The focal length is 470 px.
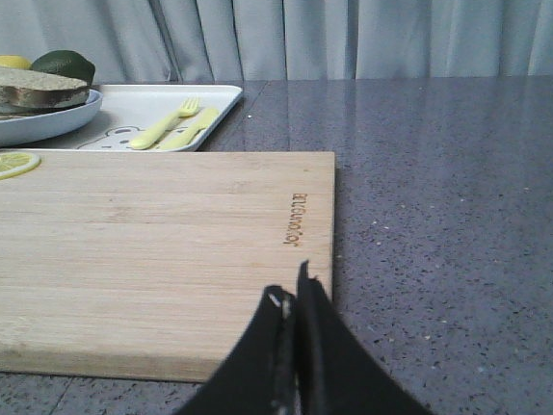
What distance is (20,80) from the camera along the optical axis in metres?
0.495

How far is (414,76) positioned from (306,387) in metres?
0.717

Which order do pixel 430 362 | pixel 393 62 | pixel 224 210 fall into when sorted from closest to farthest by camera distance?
1. pixel 430 362
2. pixel 224 210
3. pixel 393 62

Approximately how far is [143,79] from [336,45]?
12.73 inches

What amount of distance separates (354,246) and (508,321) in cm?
9.7

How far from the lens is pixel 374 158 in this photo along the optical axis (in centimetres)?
43.6

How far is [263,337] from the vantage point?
88mm

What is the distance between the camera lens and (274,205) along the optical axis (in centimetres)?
31.9

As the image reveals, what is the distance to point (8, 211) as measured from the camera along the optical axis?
331 millimetres

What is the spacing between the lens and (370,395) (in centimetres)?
6.9

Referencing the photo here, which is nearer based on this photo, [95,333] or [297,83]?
[95,333]

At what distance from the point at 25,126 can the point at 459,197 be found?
1.264 ft

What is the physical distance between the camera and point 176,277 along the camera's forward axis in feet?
0.827

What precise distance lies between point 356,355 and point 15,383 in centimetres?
19.4

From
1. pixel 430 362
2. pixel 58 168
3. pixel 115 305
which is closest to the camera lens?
pixel 430 362

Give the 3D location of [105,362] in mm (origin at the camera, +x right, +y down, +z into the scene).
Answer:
(-74, 67, 211)

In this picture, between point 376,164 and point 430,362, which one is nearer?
point 430,362

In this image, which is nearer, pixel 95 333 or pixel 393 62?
pixel 95 333

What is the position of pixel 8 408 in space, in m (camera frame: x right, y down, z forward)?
(-0.112, 0.084, 0.204)

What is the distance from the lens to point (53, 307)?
23.7 cm

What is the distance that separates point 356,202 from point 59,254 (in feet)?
0.666

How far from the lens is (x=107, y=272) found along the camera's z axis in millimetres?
260

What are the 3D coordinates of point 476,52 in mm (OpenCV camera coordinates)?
(295, -229, 693)
